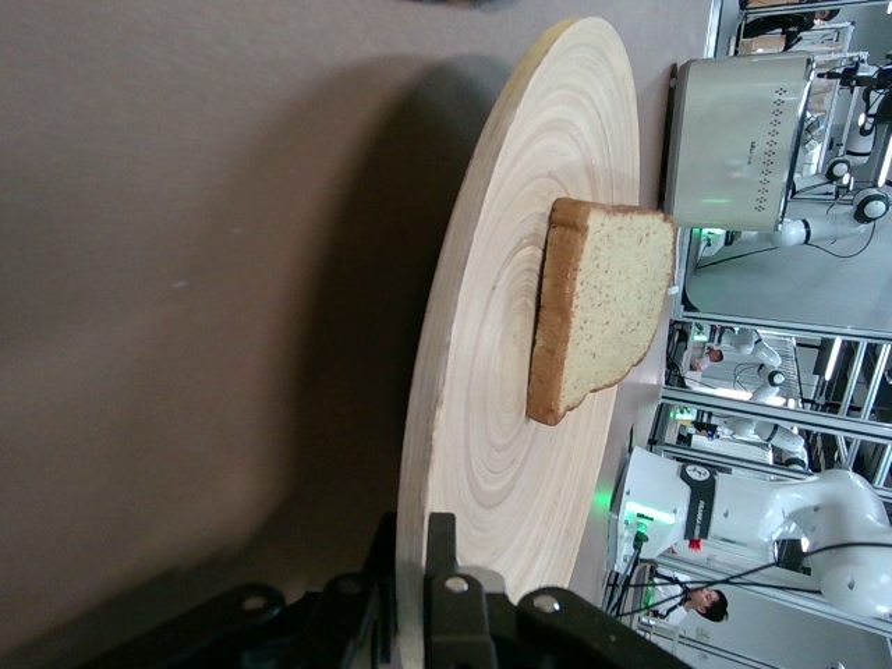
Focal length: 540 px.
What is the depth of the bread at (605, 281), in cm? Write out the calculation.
Physical span ≈ 8.8 cm
Endpoints: (591, 391), (616, 205)
Span in the image = sqrt((616 - 591)^2 + (391 - 205)^2) = 188 px
Depth = focal length * physical span / span in the image = 540 * 8.8 / 188 = 25.3 cm
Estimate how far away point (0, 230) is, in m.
0.080
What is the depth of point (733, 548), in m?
0.888
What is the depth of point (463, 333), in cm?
17.9
